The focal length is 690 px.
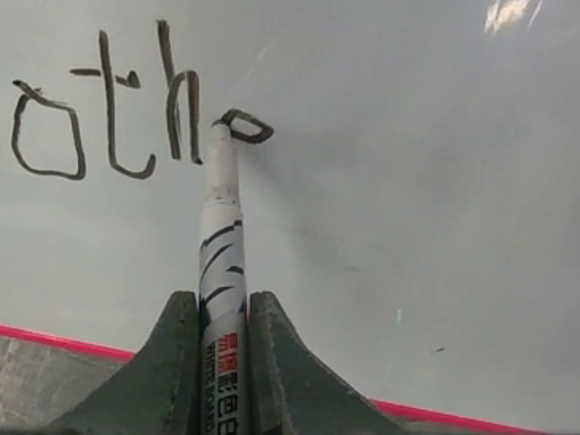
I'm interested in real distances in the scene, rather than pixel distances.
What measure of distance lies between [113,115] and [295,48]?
5.3 centimetres

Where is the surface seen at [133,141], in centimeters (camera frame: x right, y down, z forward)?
(-4.2, -2.0, 18.2)

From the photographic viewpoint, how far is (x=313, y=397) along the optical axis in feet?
0.284

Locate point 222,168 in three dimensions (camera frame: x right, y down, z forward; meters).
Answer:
(-0.016, -0.011, 0.159)

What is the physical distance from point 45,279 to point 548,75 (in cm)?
17.1

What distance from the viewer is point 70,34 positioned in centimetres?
16.1

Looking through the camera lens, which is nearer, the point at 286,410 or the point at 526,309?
the point at 286,410

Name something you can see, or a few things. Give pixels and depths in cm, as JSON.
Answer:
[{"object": "white marker pen", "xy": [220, 201], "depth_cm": 14.7}]

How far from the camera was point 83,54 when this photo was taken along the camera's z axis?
0.542ft

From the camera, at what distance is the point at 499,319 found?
21.0 centimetres

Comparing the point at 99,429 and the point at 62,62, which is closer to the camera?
the point at 99,429

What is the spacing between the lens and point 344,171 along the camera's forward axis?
0.585 feet

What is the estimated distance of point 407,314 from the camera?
0.705ft

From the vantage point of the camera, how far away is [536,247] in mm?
188

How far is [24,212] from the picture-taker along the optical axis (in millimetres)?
210

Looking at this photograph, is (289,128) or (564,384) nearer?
(289,128)

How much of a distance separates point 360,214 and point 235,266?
6.3 centimetres

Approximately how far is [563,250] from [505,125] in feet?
0.148
